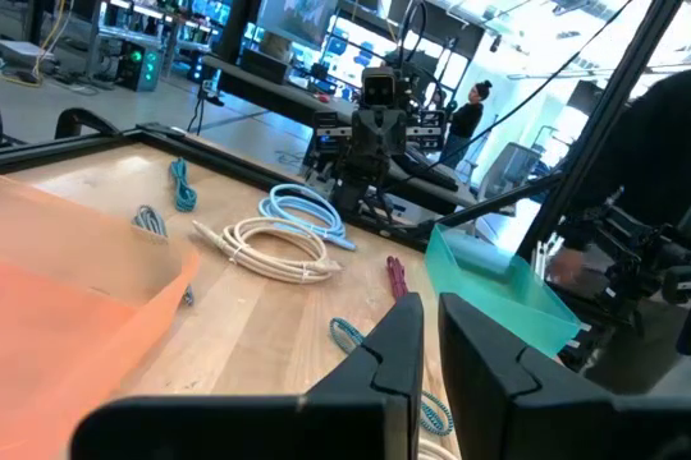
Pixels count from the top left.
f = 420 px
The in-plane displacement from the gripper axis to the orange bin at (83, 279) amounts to 26.1 cm to the left and 9.4 cm down.
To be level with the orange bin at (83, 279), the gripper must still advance 20.5 cm.
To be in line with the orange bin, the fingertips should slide 26.1 cm to the left.
